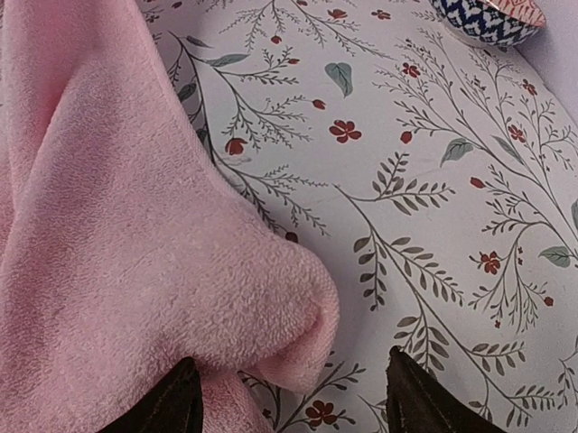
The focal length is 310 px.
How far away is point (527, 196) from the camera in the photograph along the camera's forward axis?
0.509 feet

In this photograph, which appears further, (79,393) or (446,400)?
(79,393)

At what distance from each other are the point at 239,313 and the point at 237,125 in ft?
0.34

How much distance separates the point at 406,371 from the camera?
7.7cm

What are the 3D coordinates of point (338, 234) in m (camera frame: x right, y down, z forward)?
(0.022, 0.009, 0.142)

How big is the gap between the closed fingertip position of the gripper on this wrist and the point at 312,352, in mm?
20

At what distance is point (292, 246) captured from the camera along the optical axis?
0.389 feet

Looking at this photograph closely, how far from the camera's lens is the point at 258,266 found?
0.11 m

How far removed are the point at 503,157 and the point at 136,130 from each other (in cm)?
22.3

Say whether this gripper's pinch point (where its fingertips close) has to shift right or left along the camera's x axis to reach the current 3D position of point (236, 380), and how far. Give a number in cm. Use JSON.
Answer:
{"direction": "left", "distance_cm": 2.3}

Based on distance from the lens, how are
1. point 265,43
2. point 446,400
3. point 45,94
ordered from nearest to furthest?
point 446,400
point 45,94
point 265,43

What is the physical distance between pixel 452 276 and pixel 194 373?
0.12 meters

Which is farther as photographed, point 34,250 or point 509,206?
point 509,206

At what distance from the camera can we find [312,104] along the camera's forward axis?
172 millimetres

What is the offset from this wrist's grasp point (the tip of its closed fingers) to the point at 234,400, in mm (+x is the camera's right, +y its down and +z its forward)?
(-24, 22, 13)

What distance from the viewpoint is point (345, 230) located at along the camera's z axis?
14.3cm

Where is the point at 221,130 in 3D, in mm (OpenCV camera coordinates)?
(-38, -46, 162)

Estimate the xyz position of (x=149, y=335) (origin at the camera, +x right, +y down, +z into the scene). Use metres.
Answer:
(-0.053, 0.045, 0.101)

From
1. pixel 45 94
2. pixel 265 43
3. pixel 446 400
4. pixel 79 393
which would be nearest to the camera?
pixel 446 400

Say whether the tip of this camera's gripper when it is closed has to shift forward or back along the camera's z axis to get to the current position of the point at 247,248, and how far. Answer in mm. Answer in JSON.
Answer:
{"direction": "forward", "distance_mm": 23}

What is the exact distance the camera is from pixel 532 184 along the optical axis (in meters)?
0.16

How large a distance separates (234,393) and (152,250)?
0.225 ft

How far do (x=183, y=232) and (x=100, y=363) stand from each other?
0.219ft

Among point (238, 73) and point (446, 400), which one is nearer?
point (446, 400)

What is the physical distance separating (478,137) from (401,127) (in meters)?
0.06

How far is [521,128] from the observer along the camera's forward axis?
177 millimetres

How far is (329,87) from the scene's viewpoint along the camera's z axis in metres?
0.18
